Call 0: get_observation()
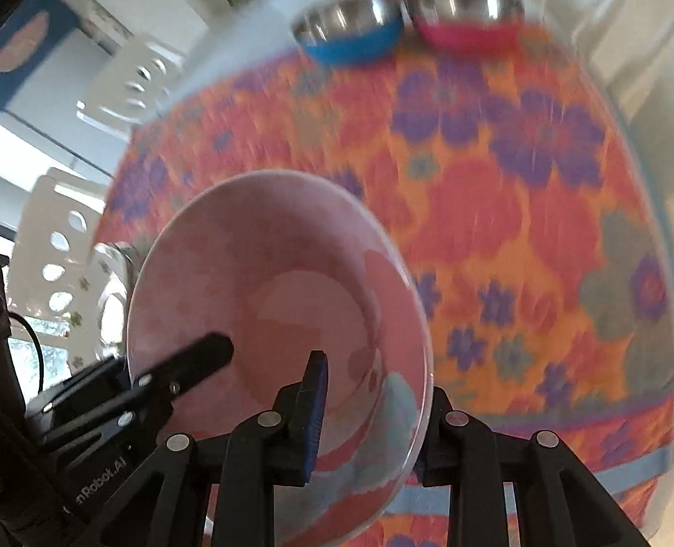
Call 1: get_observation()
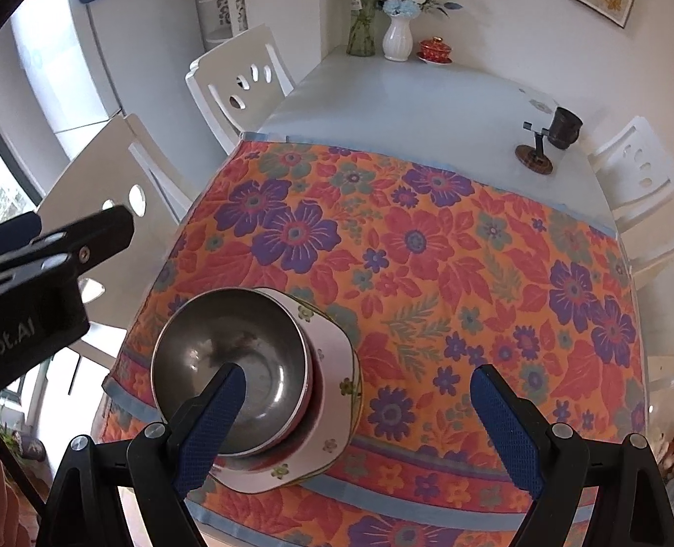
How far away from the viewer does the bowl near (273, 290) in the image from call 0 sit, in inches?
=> ~7 in.
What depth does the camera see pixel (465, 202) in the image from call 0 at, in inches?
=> ~8 in.
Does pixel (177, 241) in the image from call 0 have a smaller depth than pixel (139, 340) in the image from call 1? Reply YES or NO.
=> YES.
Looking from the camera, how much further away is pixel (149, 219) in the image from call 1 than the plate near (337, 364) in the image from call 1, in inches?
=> ~7 in.
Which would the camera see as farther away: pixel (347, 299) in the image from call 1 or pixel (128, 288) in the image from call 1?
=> Pixel (128, 288) in the image from call 1.
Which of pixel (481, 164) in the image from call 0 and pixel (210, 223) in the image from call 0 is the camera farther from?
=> Pixel (481, 164) in the image from call 0.
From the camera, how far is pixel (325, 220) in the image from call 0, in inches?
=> ~5 in.
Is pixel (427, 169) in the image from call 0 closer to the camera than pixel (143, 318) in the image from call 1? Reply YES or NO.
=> YES.
